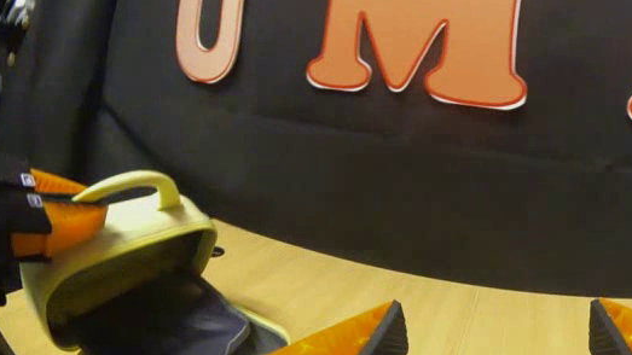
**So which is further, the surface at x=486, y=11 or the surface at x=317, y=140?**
the surface at x=317, y=140

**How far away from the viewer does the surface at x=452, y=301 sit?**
63.5 centimeters

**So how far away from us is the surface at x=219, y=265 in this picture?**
79.4 centimeters

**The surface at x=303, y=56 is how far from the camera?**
66.4 centimeters

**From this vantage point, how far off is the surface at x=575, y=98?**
44.5 centimeters

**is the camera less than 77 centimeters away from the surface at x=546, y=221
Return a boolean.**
true

